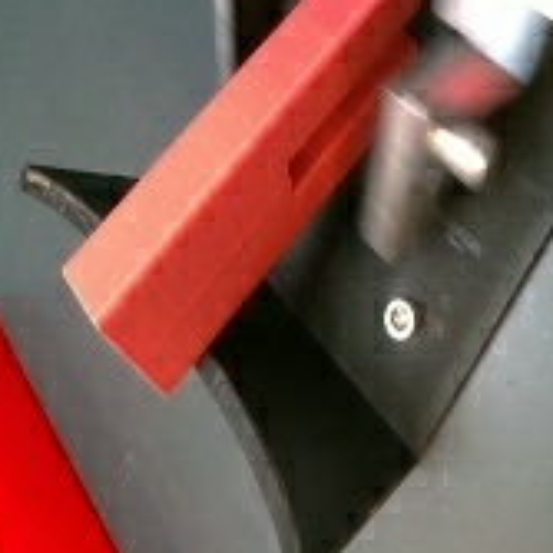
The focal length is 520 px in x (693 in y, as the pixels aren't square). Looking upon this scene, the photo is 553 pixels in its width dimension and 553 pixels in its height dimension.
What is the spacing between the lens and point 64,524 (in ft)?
0.82

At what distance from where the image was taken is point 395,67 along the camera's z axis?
0.459 feet

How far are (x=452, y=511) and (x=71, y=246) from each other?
0.20 meters

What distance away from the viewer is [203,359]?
0.466 feet

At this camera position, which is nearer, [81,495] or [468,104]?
[468,104]

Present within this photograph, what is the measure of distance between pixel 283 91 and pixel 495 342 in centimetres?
8.6

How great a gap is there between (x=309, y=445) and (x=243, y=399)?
2.0cm

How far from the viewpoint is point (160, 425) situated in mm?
235

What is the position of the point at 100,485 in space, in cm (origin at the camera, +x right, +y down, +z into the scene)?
(-8.6, 7.7, 25.9)

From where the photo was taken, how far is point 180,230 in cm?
11.5

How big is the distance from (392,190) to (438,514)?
0.09 metres

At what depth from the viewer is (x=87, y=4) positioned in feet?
0.83

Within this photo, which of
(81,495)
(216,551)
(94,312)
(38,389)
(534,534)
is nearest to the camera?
(94,312)

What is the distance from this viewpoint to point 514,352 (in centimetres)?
15.2

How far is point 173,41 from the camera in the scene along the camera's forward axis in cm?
22.3

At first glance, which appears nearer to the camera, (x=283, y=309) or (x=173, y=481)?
(x=283, y=309)

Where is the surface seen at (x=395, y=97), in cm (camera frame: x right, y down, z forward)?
(2.7, -3.0, 11.5)

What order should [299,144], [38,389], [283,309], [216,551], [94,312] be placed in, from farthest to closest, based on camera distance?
[38,389] → [216,551] → [283,309] → [299,144] → [94,312]

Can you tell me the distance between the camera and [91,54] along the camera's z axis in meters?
0.25

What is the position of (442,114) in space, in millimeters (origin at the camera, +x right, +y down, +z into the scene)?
(35, -26, 109)

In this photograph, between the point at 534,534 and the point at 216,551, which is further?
the point at 216,551

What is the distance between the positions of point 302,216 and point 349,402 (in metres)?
0.05

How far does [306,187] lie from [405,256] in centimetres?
4.0
